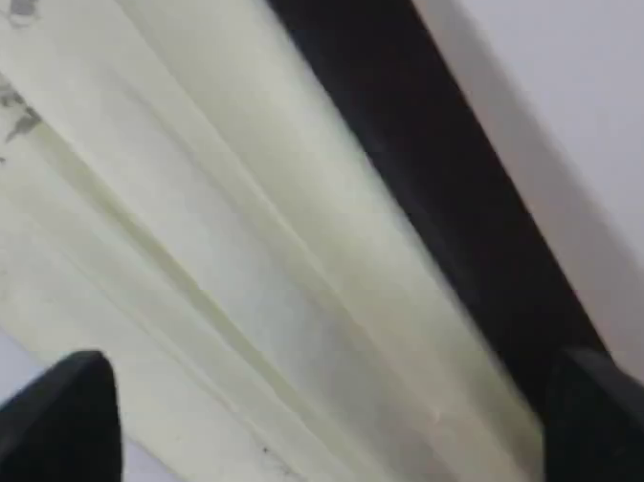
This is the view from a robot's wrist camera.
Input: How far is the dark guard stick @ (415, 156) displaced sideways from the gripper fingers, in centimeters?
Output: Approximately 1.8 centimeters right.
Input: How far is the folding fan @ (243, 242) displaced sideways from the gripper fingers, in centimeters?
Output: Approximately 1.8 centimeters left.
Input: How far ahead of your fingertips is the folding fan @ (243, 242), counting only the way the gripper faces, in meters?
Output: Roughly 0.072 meters.
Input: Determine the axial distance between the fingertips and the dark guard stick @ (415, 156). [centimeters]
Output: Around 6.2 centimeters to go.
